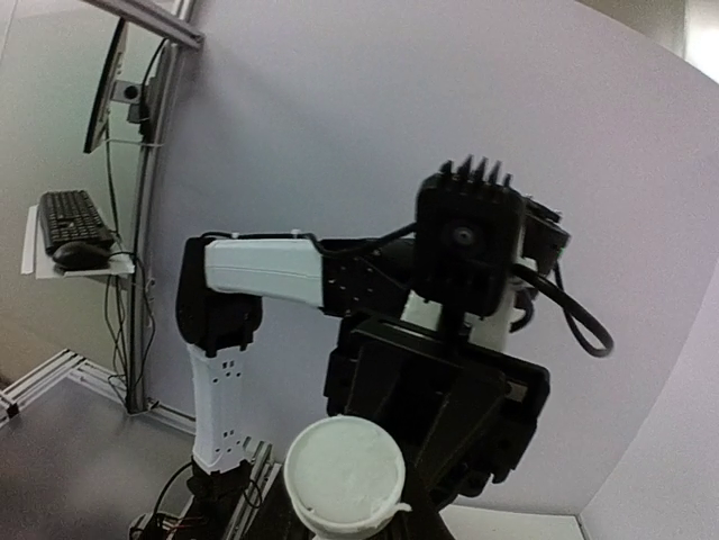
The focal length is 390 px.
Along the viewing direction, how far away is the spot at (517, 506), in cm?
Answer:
approximately 69.6 centimeters
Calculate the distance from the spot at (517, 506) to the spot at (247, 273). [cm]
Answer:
approximately 77.4 centimeters
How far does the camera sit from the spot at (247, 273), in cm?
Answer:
approximately 37.1 centimeters
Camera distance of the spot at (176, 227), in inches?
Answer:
approximately 24.4 inches
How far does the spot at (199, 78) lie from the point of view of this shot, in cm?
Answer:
approximately 55.5 centimeters
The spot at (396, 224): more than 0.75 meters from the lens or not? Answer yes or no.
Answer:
no
